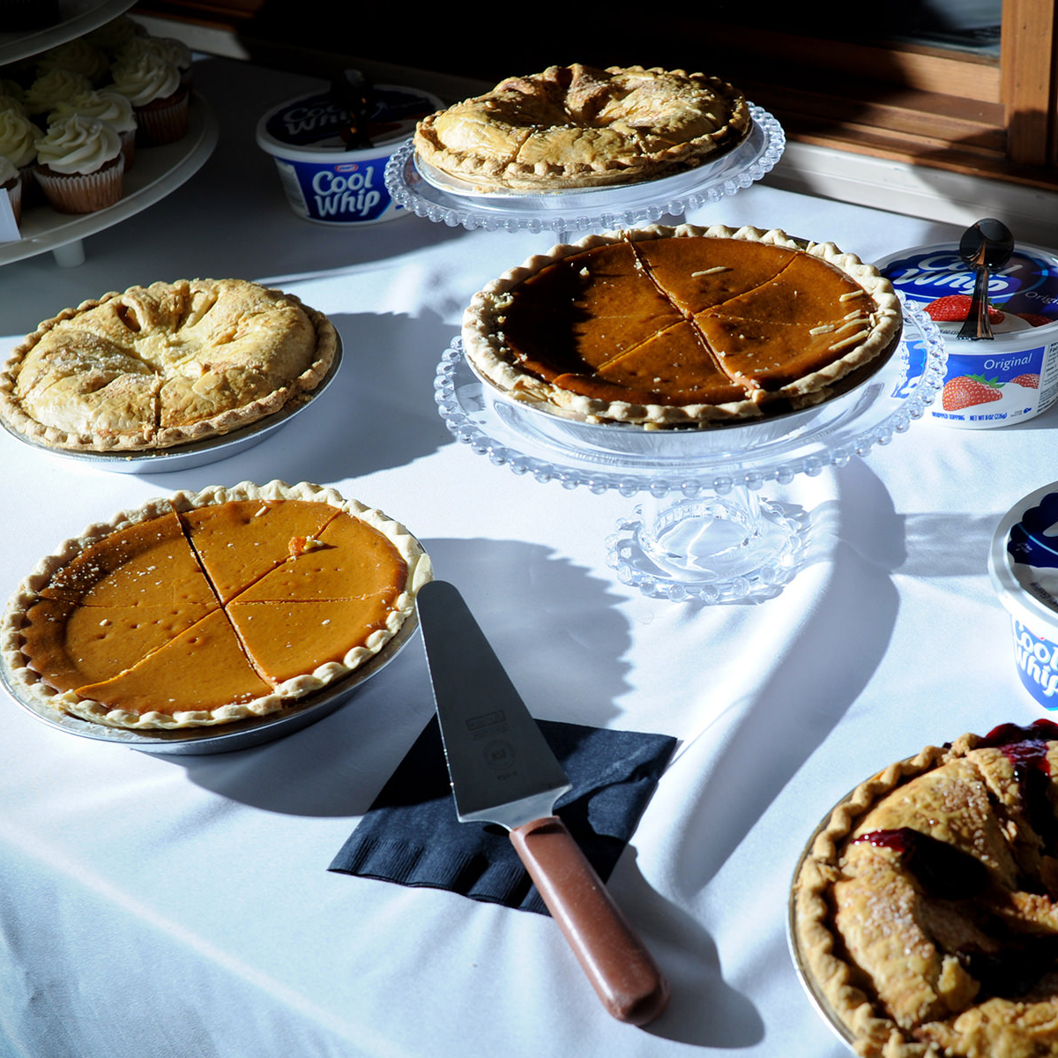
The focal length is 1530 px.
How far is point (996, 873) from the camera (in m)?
0.64
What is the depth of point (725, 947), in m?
0.70
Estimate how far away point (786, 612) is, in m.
0.87
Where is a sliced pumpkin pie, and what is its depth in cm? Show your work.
Position in the image: (681, 326)
Edges: (463, 333), (897, 316)
Span in pixels = √((897 - 463)² + (333 - 316)²) = 434 px
Physical span ≈ 25.0 cm
Depth = focal length · physical span / span in pixels = 1530 · 25.0 / 434 = 88.1 cm
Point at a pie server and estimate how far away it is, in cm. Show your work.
Position in the image: (526, 799)
Edges: (420, 591), (639, 1024)
Span in pixels = √((639 - 420)² + (1024 - 591)²) = 485 px
Physical span ≈ 23.0 cm
Depth = focal length · physical span / span in pixels = 1530 · 23.0 / 485 = 72.6 cm
